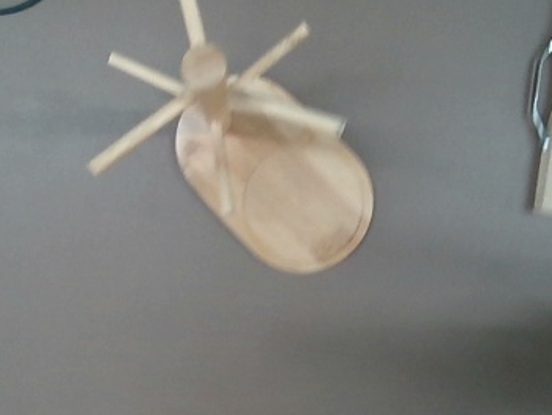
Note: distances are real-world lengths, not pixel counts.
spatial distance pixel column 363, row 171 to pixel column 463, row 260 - 138 millimetres
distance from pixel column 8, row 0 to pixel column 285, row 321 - 431 millimetres
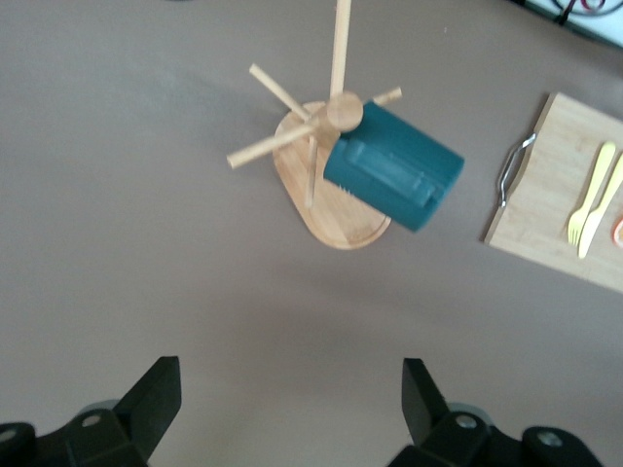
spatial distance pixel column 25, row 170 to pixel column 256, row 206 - 307 millimetres
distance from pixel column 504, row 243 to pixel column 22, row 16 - 722 millimetres
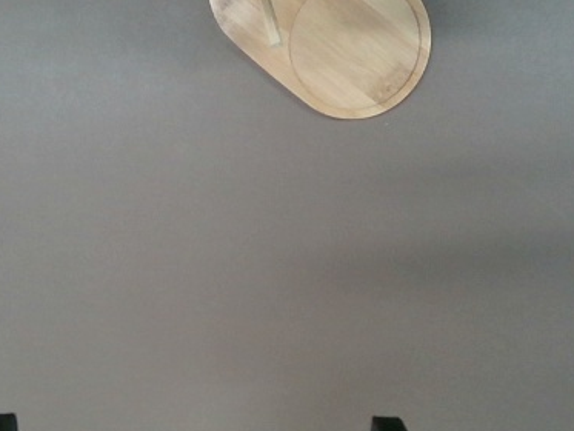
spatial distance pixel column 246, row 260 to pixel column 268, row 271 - 24 millimetres
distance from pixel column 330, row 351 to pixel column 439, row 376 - 115 millimetres
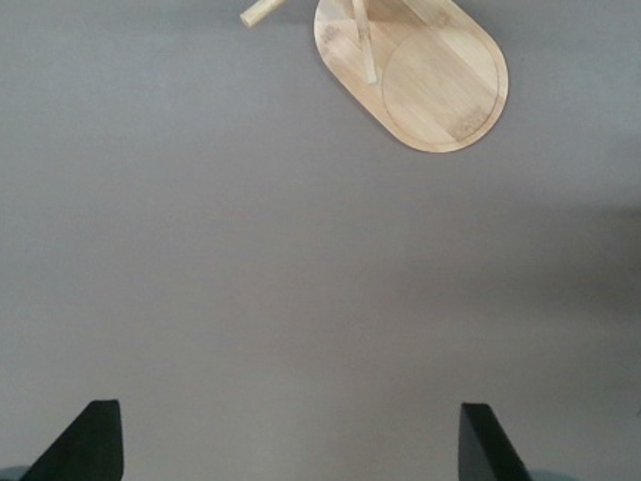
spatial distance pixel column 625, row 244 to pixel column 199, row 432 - 524 millimetres
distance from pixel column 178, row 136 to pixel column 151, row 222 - 99 millimetres
